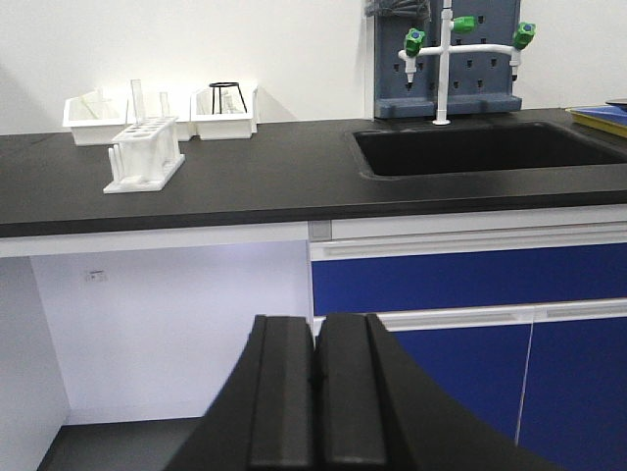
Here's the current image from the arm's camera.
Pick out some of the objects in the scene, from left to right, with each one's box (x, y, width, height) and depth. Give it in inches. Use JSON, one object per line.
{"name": "white plastic tray", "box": [191, 82, 68, 58], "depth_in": 49.0}
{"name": "black sink", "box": [354, 123, 273, 54], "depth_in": 50.3}
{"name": "blue drying rack", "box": [374, 0, 147, 119], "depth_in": 55.6}
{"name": "white lab faucet", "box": [398, 0, 137, 125], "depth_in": 41.1}
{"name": "yellow tray", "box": [566, 108, 61, 30], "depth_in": 46.4}

